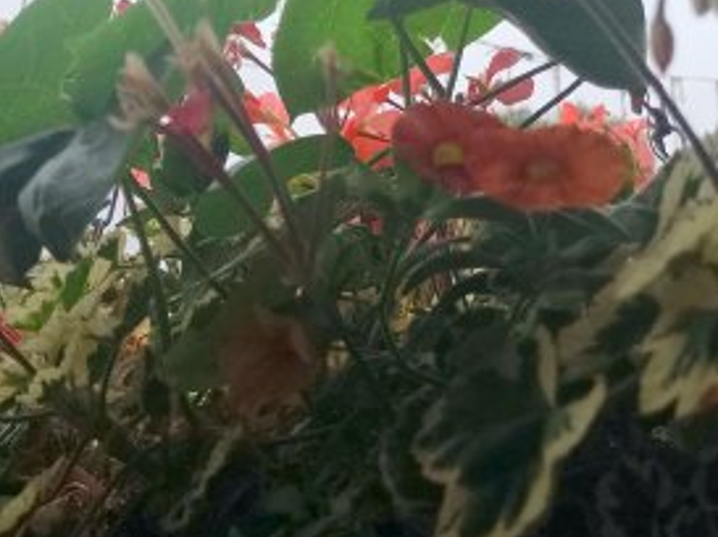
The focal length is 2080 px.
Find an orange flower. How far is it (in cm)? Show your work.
Position in the image: (511, 159)
Edge pixels: (393, 135), (627, 180)
Size in the image = √((627 − 393)² + (180 − 135)²) = 238 px
Real size ≈ 6.0 cm
Depth = focal length × real size / size in the image = 2080 × 6.0 / 238 = 52.4 cm
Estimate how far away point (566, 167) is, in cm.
51.9
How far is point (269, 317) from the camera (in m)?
0.54
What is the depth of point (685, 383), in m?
0.47
